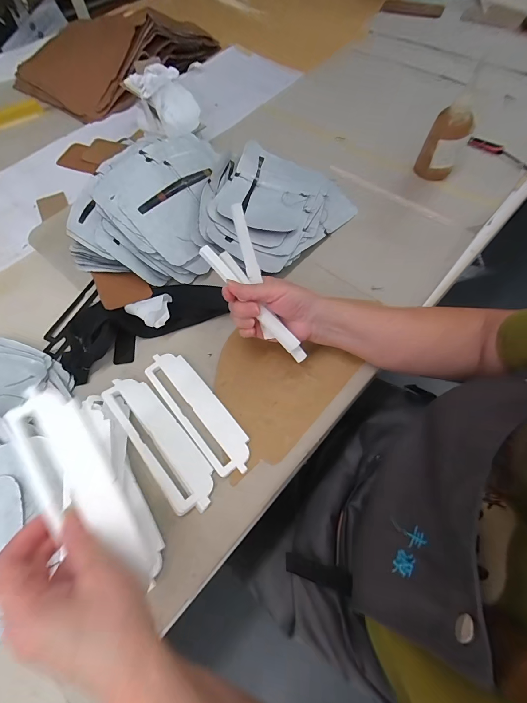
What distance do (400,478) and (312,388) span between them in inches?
5.83

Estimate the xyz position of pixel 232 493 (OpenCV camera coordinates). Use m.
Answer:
(-0.035, 0.157, 0.344)

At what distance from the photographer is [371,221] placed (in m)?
0.538

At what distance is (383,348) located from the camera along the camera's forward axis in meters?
0.369

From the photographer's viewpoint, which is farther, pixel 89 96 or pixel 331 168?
pixel 89 96

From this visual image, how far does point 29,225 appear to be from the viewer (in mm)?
549

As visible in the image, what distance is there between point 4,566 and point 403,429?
0.510 metres

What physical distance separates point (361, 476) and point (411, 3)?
113.7 cm

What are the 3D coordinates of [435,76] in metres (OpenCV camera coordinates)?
(0.363, -0.580, 0.657)

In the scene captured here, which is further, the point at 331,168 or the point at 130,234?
the point at 331,168

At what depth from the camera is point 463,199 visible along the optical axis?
540 mm

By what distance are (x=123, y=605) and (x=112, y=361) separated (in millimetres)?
289

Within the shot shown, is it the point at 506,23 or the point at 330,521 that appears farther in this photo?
the point at 506,23

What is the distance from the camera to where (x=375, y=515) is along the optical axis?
291 millimetres

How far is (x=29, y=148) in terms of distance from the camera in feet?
2.107

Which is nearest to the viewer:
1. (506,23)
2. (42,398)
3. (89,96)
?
(42,398)

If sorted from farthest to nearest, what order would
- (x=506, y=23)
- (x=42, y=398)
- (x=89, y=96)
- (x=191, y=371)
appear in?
(x=506, y=23) > (x=89, y=96) > (x=191, y=371) > (x=42, y=398)

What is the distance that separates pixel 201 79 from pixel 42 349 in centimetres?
75.6

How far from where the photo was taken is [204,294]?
0.467 metres

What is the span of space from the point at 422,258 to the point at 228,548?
0.491 metres

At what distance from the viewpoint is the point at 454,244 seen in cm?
50.2

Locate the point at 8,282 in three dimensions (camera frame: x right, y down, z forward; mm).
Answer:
(-407, -110, 497)

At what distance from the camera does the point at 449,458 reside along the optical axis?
239 mm
